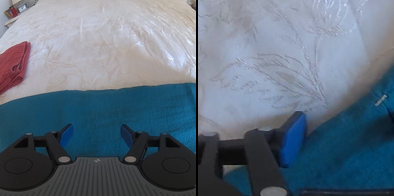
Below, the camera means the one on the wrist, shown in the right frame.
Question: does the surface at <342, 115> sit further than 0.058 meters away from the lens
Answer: yes

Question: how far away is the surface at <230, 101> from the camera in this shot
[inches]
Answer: Approximately 6 inches.

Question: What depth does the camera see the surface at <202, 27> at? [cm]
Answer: I'd estimate 17 centimeters.

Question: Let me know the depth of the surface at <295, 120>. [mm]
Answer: The camera is 116 millimeters from the surface at <295, 120>.

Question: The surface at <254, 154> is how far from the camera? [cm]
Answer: 8 centimeters.

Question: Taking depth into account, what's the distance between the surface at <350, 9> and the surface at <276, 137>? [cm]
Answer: I'd say 9 centimeters.

